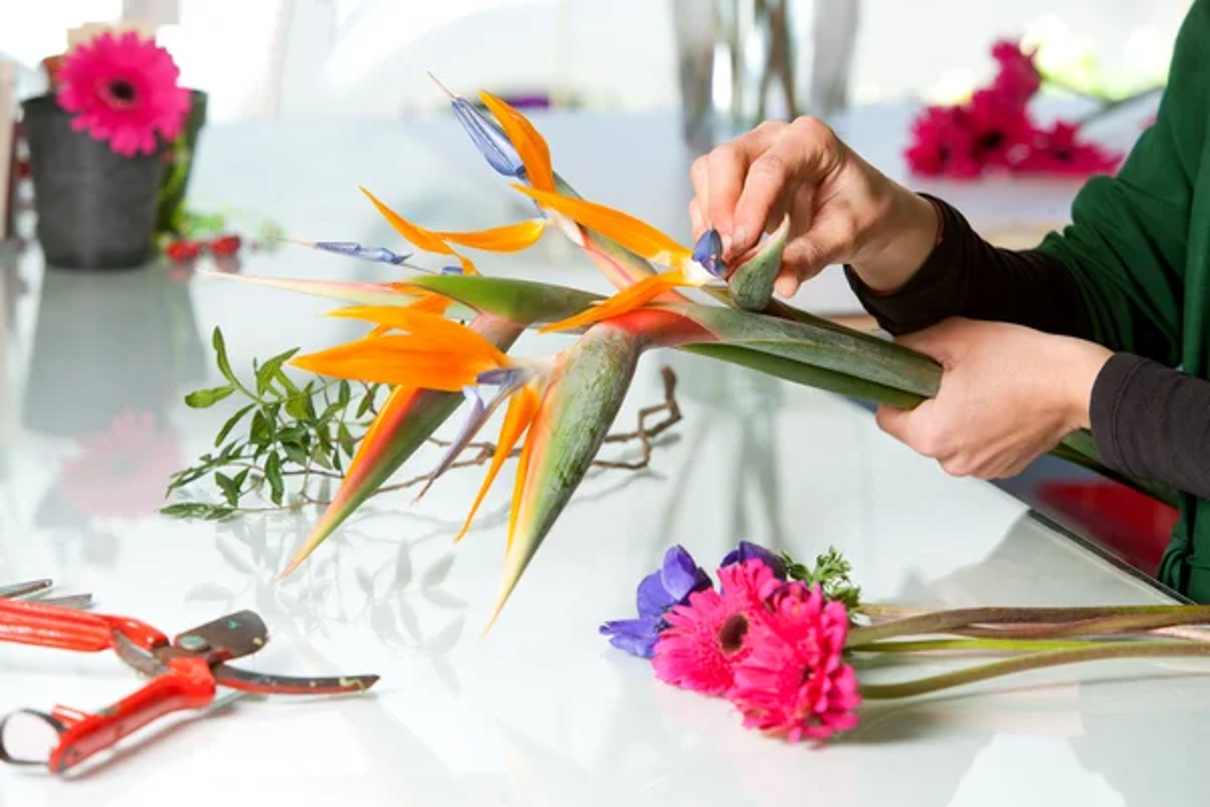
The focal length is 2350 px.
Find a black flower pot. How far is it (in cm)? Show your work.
Position in the image: (89, 194)
Endpoints: (29, 99), (134, 265)
Size in the image = sqrt((134 - 29)^2 + (265 - 99)^2) = 196 px
Actual size: about 15.1 cm
Depth = focal length * actual size / size in the image = 2350 * 15.1 / 196 = 181.0 cm
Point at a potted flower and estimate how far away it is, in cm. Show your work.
Position in the image: (105, 150)
Endpoints: (83, 267), (128, 31)
Size in the image = sqrt((128 - 83)^2 + (267 - 31)^2) = 240 px
Actual size: about 18.4 cm
Depth = focal length * actual size / size in the image = 2350 * 18.4 / 240 = 180.2 cm
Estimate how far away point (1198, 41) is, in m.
1.378
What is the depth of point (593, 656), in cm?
104.0
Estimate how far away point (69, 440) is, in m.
1.321
